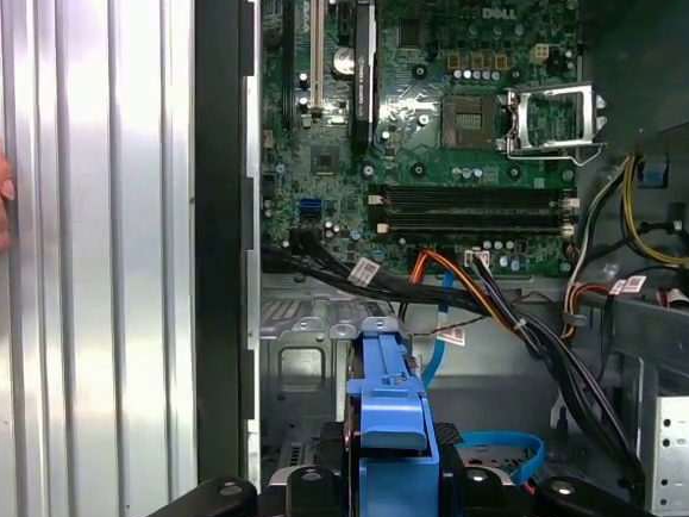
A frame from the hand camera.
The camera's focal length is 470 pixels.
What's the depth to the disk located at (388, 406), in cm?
13.1 centimeters, roughly.

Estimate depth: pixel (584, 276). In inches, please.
Its depth is about 14.9 inches.

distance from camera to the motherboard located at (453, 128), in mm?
The camera is 362 millimeters from the motherboard located at (453, 128).

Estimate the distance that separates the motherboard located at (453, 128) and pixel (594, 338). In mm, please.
Somewhere around 186 millimeters.

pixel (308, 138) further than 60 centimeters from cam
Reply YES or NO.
NO

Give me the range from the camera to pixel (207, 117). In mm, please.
202 millimeters.

